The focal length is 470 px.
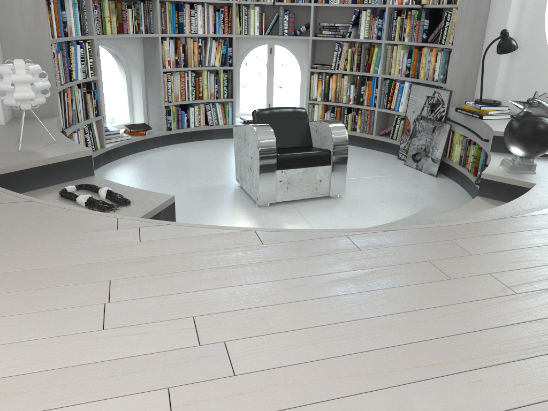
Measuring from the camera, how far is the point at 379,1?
533 cm

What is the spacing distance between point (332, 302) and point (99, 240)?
918 millimetres

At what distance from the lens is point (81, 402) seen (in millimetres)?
1050

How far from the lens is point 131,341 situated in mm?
1249

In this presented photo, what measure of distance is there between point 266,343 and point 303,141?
3.25 meters

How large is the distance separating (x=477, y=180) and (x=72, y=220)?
2.77 m

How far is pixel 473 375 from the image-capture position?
3.82 ft

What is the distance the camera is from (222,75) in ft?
19.4

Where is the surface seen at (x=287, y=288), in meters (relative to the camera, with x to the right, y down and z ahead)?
(0.04, 0.31, 1.51)

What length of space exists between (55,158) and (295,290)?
195 centimetres

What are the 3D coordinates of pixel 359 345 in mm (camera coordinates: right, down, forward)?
(228, 410, 1257)

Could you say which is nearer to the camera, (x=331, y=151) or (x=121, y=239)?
(x=121, y=239)

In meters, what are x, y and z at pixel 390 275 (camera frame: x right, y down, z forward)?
(0.39, 0.29, 1.61)

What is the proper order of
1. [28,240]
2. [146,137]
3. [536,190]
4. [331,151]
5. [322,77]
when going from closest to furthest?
[28,240] → [536,190] → [331,151] → [146,137] → [322,77]

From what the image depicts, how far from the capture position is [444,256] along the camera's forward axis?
5.74ft

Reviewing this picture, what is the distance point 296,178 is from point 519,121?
1.71m

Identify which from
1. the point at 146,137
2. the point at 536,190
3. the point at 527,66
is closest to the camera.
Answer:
the point at 536,190

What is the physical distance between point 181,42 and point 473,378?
17.4 feet

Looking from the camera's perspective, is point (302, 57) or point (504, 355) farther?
point (302, 57)

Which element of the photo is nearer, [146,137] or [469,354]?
[469,354]

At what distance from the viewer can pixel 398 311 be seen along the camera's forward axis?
141 centimetres

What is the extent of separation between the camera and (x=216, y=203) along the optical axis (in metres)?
4.04

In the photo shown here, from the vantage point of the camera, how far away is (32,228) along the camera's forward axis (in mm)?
1874
